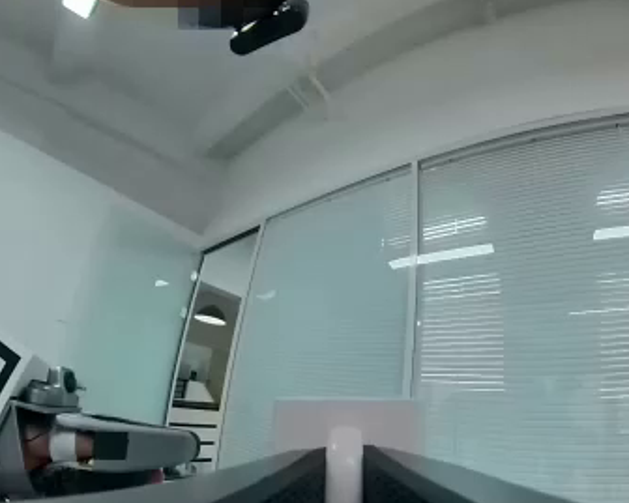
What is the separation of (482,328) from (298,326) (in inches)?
35.93

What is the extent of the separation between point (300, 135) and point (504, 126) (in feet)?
5.56

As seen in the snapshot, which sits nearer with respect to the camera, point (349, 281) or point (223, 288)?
point (349, 281)

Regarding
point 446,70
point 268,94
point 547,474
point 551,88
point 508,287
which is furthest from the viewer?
point 268,94

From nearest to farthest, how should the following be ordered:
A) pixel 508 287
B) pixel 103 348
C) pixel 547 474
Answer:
pixel 547 474 → pixel 508 287 → pixel 103 348

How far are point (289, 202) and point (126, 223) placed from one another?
1666 mm

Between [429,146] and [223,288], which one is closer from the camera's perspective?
[429,146]

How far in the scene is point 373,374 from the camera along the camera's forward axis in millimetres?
1024

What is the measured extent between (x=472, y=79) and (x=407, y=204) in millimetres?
955

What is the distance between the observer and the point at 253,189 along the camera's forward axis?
261.1 cm

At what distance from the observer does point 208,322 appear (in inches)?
102.32

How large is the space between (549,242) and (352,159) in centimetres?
126.6

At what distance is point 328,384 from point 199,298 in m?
1.95

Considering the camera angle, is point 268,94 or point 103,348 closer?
point 103,348

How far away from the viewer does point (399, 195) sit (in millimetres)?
1402

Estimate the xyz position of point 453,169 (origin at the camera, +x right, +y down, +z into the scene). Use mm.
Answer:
(651, -417, 1268)

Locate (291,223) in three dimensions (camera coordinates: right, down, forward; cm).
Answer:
(-15.7, -19.0, 194.3)

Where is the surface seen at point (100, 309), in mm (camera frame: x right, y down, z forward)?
(-1872, 415, 2174)

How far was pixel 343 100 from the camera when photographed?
2.32 metres

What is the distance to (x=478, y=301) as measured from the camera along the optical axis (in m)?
0.89

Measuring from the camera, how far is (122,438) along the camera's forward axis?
139 millimetres

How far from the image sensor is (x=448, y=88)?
5.130 ft

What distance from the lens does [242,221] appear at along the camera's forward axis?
245.5cm
